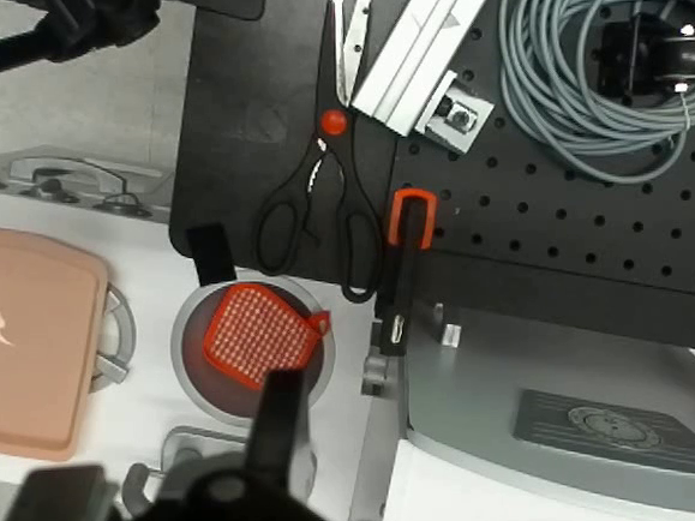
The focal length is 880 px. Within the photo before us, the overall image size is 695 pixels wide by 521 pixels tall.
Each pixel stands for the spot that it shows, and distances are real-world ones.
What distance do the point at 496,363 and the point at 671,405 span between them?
12.2cm

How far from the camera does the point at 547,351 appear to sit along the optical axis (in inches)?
26.18

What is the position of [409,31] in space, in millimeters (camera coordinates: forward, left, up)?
(517, -37, 132)

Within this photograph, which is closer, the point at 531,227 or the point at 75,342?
the point at 531,227

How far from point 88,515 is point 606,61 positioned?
1.610 feet

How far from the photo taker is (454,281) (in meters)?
0.592

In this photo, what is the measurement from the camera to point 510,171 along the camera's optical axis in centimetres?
56.8

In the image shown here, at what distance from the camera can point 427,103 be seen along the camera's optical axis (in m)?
0.526

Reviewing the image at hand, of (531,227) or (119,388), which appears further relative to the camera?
(119,388)

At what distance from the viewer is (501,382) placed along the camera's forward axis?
57.9 cm

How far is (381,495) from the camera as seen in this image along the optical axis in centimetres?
54.2

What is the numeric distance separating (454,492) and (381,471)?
9.6 centimetres

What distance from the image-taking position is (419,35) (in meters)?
0.517

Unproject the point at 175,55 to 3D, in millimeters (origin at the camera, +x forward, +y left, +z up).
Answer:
(1289, 243, 291)

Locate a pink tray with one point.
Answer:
(17, 342)

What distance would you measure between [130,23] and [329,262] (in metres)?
0.196

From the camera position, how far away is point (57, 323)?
875 mm

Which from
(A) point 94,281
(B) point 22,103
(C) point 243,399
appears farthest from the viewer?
(B) point 22,103
